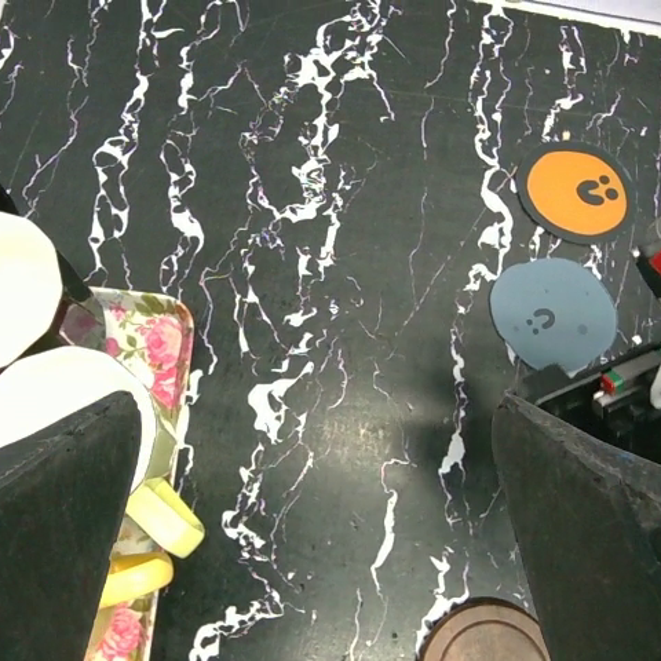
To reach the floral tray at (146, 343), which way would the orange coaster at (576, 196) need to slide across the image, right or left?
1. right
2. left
2
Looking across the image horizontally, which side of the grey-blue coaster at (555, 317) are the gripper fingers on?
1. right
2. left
2
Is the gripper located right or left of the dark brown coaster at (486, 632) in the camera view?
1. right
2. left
2
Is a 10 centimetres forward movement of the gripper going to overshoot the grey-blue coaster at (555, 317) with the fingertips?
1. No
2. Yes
1
